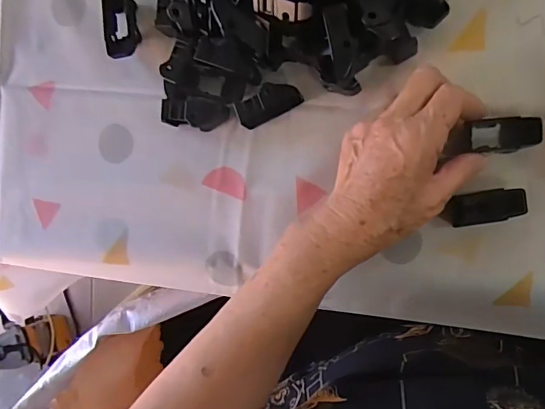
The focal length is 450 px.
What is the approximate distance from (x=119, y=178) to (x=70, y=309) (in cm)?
82.3

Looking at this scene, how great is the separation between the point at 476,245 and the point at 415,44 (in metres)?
0.152

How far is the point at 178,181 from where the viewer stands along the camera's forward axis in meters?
0.387

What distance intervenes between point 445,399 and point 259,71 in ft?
0.903

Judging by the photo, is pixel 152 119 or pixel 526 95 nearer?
pixel 526 95

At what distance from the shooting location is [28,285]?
0.518m

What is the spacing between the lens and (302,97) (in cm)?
35.5

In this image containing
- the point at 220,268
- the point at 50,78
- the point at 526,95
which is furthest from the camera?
the point at 50,78

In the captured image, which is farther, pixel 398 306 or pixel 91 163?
pixel 91 163

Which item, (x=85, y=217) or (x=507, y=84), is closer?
(x=507, y=84)

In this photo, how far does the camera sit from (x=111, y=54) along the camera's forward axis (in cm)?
38.9

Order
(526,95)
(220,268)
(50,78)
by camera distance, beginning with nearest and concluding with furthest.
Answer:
(526,95) → (220,268) → (50,78)

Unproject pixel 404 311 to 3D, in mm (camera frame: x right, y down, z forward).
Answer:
(104, 84, 342)

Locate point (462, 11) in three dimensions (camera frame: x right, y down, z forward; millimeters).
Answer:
(138, -139, 326)

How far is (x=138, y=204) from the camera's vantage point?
0.396 meters

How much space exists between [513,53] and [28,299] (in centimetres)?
53.4

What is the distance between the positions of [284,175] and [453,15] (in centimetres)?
17.0

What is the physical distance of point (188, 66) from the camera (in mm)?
371

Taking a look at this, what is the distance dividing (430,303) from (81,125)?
32.3 centimetres

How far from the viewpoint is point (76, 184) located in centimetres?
41.1

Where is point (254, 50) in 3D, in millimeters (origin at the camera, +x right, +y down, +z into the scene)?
(-11, -111, 343)

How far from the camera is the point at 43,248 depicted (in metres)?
0.413

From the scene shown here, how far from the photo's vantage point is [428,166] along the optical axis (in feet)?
0.913
